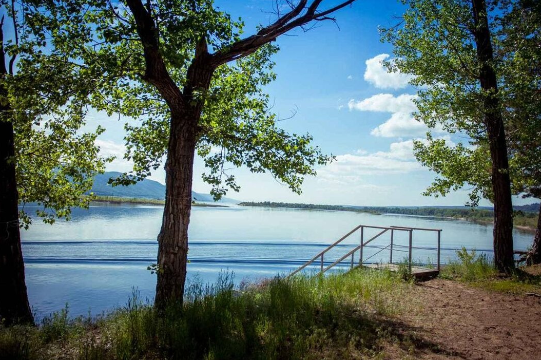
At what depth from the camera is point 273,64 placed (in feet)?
25.6

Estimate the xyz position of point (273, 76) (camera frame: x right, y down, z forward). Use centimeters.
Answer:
(6, -229, 779)

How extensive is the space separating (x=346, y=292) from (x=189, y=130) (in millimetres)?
4336

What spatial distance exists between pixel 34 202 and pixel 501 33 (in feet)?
47.3

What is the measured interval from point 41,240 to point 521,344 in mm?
31023

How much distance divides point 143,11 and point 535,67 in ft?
32.3

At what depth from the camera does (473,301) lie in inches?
289

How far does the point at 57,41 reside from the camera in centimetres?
513

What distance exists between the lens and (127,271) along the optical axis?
67.9 ft

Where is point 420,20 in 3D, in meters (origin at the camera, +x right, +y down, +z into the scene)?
(4.70, -5.01, 10.92)

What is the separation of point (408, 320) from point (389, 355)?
1646 millimetres

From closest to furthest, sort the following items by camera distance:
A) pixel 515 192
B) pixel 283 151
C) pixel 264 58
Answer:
pixel 283 151
pixel 264 58
pixel 515 192

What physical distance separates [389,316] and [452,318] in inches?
46.0

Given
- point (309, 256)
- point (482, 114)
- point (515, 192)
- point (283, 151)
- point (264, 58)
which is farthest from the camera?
point (309, 256)

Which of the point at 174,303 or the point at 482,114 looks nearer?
the point at 174,303

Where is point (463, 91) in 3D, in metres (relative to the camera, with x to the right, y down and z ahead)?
(5.63, -2.57, 10.16)

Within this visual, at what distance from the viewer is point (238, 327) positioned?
4.71 m

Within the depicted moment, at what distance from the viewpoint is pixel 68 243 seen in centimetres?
2653

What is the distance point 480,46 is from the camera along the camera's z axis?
1035cm

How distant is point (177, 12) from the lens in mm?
4970

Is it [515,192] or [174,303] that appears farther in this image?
[515,192]

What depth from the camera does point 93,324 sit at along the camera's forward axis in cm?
565

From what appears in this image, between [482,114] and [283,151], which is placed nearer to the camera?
[283,151]
